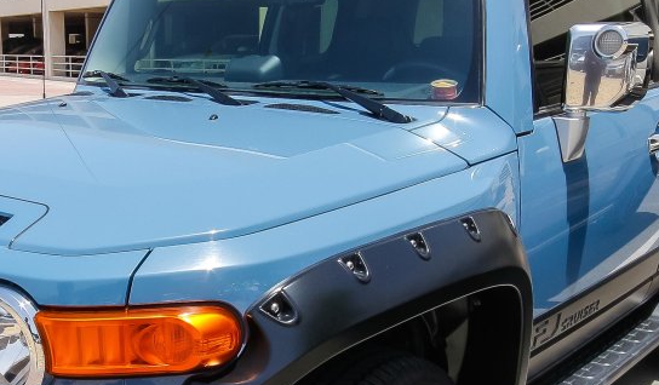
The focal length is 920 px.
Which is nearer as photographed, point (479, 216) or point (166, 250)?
point (166, 250)

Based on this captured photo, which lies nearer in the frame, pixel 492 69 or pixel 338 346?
pixel 338 346

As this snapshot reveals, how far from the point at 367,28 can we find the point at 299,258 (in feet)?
4.12

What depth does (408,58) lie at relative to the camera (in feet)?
9.51

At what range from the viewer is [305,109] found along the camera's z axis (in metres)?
2.77

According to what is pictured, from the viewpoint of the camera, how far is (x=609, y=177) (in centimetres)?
319

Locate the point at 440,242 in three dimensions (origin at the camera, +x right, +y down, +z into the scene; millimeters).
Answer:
(266, 125, 2232)

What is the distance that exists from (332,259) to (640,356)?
1.92 metres

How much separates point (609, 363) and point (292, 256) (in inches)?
72.1

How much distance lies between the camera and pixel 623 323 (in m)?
3.84

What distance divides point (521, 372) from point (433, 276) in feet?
1.92

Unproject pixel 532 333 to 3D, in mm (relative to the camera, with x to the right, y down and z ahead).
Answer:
(595, 418, 2705)

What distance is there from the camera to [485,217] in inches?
95.2

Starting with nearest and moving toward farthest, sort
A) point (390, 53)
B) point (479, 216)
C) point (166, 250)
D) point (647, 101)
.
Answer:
point (166, 250), point (479, 216), point (390, 53), point (647, 101)

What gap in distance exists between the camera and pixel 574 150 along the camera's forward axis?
9.56 ft

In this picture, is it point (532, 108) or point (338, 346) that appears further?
point (532, 108)

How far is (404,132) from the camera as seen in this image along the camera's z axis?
98.9 inches

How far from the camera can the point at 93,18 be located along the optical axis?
113 feet

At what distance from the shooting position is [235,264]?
1.86m

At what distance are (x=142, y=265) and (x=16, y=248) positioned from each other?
287 mm

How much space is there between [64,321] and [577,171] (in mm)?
1792

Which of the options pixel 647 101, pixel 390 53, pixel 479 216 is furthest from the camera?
pixel 647 101

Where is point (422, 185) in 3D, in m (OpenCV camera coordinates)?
(0.23, -0.01, 2.33)
